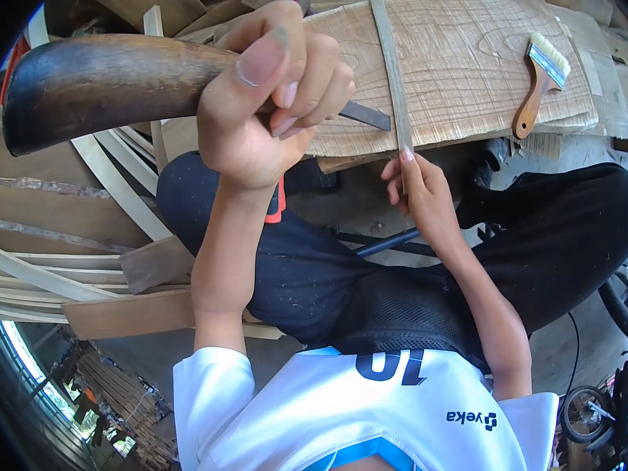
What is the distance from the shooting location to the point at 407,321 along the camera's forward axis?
0.875ft

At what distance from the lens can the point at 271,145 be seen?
11.7cm

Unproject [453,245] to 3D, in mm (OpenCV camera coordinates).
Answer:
(146, 10, 224)

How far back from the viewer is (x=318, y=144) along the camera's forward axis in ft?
0.925

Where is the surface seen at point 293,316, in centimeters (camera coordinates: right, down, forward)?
(-3.1, 11.8, 34.0)

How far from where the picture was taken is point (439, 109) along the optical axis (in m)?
0.233

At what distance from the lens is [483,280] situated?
0.218 metres

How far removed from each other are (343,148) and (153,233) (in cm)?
65.0

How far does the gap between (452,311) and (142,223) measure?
2.585ft

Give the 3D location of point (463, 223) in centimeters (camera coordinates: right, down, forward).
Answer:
(35.9, -3.0, 50.2)

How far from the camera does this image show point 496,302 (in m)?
0.213

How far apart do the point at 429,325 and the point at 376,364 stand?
8.8 cm

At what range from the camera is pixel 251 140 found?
100 mm

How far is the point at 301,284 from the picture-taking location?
324mm

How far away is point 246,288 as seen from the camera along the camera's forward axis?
0.283m
